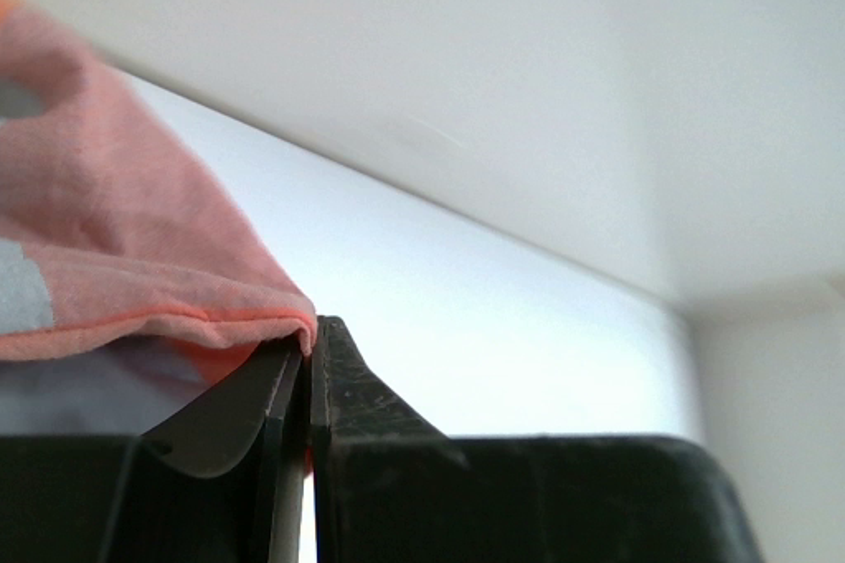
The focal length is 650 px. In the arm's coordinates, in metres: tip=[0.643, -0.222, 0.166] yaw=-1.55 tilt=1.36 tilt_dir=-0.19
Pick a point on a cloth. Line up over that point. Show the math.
Cloth: pixel (2, 210)
Going straight down, the gripper lands at: (54, 400)
Offset right in the picture ≈ -0.050 m
Offset up in the picture ≈ 0.038 m
Picture right, in the arm's axes = (cos(yaw), sin(yaw)) = (cos(-1.55), sin(-1.55)) = (0.021, -1.000)
Picture up, in the arm's axes = (-sin(yaw), cos(yaw)) = (1.000, 0.021)
Move = offset right · picture right + offset up · picture up = -0.050 · (0.021, -1.000) + 0.038 · (1.000, 0.021) = (0.037, 0.051) m
New position = tip + move = (0.643, -0.222) + (0.037, 0.051) = (0.680, -0.171) m
Length of the move = √(0.037² + 0.051²) = 0.063 m
Lined up to begin with (within 0.02 m)? 0.063 ≥ 0.02, so no
